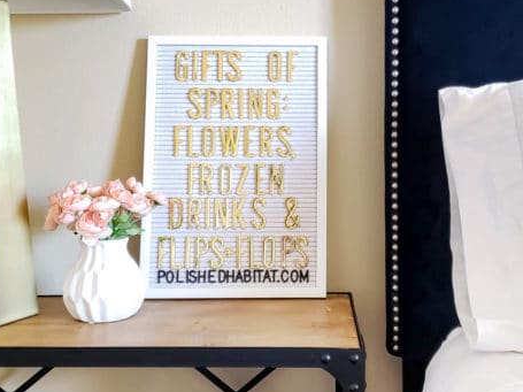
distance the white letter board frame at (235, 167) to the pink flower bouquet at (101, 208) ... 0.25 metres
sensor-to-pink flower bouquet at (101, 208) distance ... 1.30 metres
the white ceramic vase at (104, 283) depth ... 1.32 metres
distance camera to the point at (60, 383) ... 1.52 metres
